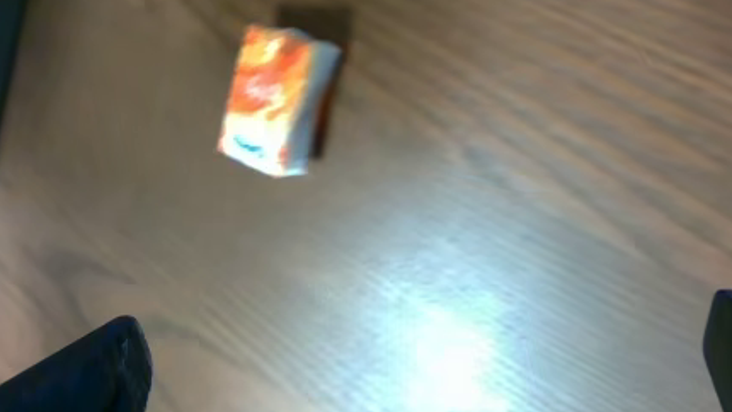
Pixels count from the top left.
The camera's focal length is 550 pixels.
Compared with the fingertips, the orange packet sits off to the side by 6.6 cm left.
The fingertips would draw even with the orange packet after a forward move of 20.6 cm.
